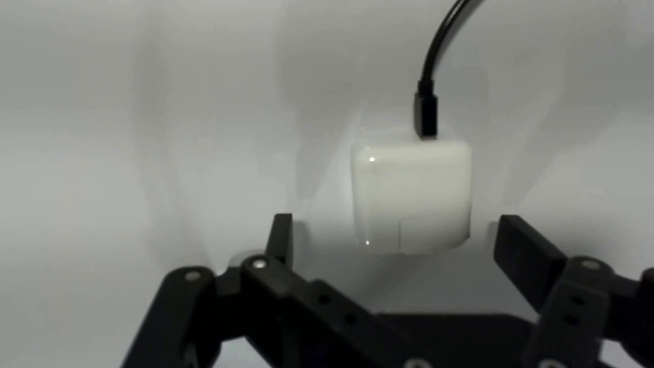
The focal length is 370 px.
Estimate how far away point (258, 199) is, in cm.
18.0
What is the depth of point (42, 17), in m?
0.152
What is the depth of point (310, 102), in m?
0.162
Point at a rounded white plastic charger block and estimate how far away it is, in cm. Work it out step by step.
Location: (413, 196)
Edge pixels: (352, 200), (471, 195)
Apparent span = sqrt((471 - 352)**2 + (200 - 195)**2) = 119 px
Physical span ~ 4.6 cm
Distance = focal length * physical span / apparent span = 370 * 4.6 / 119 = 14.3 cm
